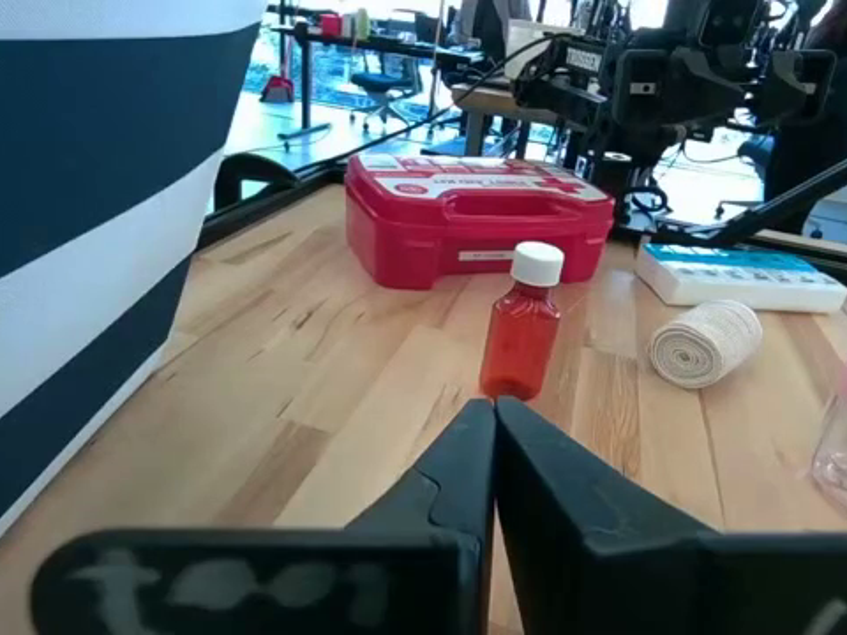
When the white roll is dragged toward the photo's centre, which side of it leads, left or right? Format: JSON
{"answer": "left"}

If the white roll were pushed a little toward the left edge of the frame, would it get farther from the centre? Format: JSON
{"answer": "no"}

